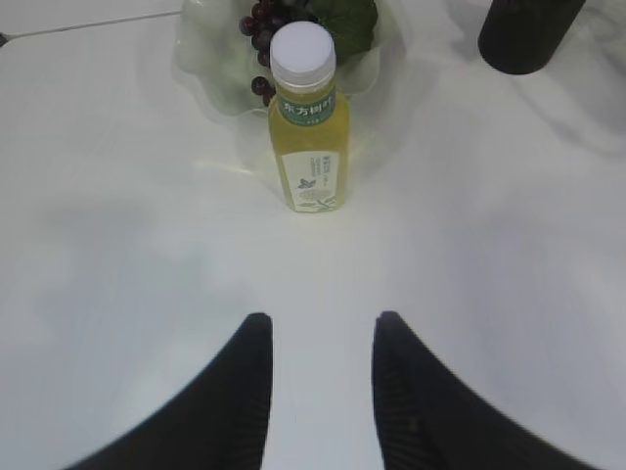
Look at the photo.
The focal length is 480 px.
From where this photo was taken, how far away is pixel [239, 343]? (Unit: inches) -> 3.9 inches
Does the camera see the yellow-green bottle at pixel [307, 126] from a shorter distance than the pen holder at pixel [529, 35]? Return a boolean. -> true
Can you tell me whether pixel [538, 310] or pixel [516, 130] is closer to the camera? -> pixel [538, 310]
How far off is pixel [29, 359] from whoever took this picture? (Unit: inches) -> 16.9 inches
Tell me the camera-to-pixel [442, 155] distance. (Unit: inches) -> 19.2 inches
